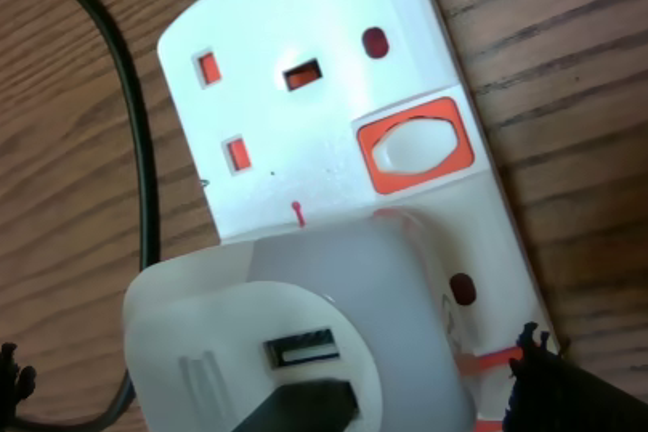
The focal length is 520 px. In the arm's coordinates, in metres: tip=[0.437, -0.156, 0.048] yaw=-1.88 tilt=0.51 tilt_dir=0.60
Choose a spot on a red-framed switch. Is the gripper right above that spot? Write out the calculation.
Red-framed switch: pixel (411, 150)
Where the gripper would land: (265, 375)
Gap right in the picture ≈ 0.019 m
Gap up in the picture ≈ 0.040 m
Picture right, in the arm's axes = (cos(yaw), sin(yaw)) = (cos(-1.88), sin(-1.88)) = (-0.304, -0.953)
Picture up, in the arm's axes = (-sin(yaw), cos(yaw)) = (0.953, -0.304)
Move = gap right · picture right + gap up · picture up = 0.019 · (-0.304, -0.953) + 0.040 · (0.953, -0.304) = (0.032, -0.030) m
Target = tip + move = (0.437, -0.156) + (0.032, -0.030) = (0.469, -0.186) m
Length of the move = √(0.032² + (-0.030)²) = 0.044 m
Lined up (within 0.02 m)? 0.044 ≥ 0.02, so no
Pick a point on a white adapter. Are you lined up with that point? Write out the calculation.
White adapter: pixel (303, 331)
Where the gripper would land: (265, 375)
Gap right in the picture ≈ 0.008 m
Gap up in the picture ≈ 0.011 m
Picture right, in the arm's axes = (cos(yaw), sin(yaw)) = (cos(-1.88), sin(-1.88)) = (-0.304, -0.953)
Picture up, in the arm's axes = (-sin(yaw), cos(yaw)) = (0.953, -0.304)
Move = gap right · picture right + gap up · picture up = 0.008 · (-0.304, -0.953) + 0.011 · (0.953, -0.304) = (0.008, -0.011) m
Target = tip + move = (0.437, -0.156) + (0.008, -0.011) = (0.445, -0.167) m
Length of the move = √(0.008² + (-0.011)²) = 0.014 m
Lined up (within 0.02 m)? 0.014 < 0.02, so yes
